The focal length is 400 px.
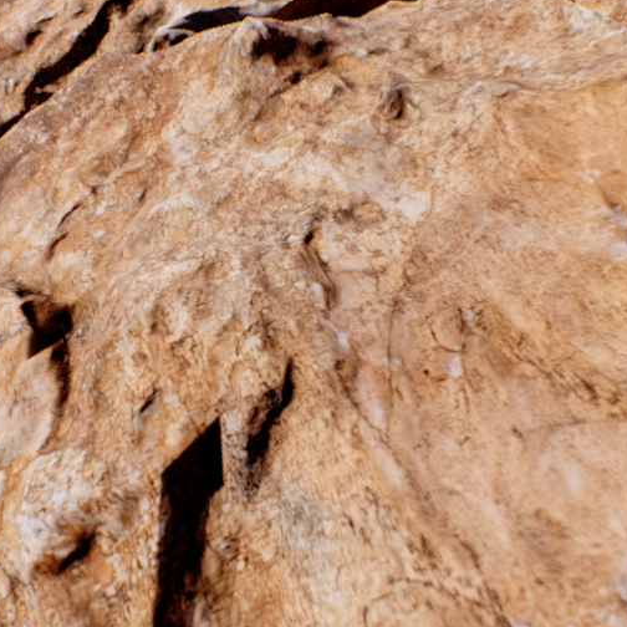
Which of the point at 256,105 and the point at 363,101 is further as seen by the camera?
the point at 256,105

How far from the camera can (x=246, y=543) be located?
38.4ft

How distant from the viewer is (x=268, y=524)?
11.8 m

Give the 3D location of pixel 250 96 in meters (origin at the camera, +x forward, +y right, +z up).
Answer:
(20.90, -3.48, 11.91)

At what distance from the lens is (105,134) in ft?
71.9

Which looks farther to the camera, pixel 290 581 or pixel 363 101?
pixel 363 101

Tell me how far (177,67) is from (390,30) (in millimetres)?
13396

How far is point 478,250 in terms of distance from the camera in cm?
1377

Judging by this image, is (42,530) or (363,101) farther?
(363,101)

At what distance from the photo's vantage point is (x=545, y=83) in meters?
15.7

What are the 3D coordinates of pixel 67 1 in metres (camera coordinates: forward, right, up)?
(34.23, -23.25, 29.50)

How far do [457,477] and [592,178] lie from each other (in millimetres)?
10579

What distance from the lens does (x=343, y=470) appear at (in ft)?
35.4

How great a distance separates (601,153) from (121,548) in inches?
760

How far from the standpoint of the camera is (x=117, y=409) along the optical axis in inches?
492

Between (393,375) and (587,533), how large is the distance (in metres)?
5.42

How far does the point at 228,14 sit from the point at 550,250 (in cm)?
2640

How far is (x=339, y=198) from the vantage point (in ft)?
51.4

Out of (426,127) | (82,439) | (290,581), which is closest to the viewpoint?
(290,581)

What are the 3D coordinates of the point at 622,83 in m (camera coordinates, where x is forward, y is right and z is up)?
(14.26, 10.65, 8.01)

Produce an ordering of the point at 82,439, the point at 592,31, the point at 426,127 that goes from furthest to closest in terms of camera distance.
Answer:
the point at 592,31 > the point at 426,127 > the point at 82,439

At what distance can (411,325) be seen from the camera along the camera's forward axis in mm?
13069

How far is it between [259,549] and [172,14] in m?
32.6
